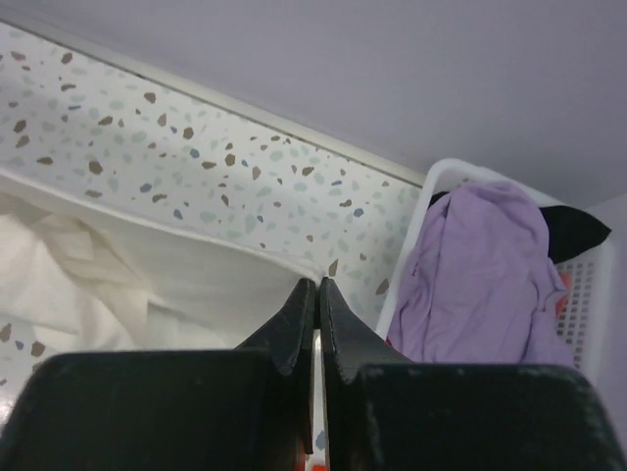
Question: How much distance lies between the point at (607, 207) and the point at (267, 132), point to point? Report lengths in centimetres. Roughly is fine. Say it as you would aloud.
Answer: Forty-eight centimetres

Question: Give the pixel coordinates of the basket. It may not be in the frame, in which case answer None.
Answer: (596, 287)

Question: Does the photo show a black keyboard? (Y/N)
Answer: N

